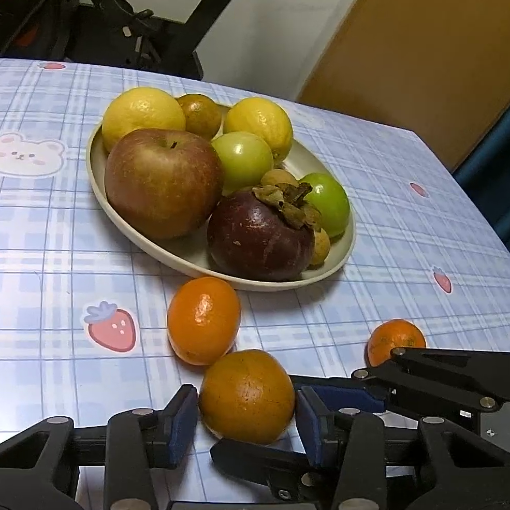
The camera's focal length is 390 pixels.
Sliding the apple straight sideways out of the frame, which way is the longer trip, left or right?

right

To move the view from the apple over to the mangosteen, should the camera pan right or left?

right

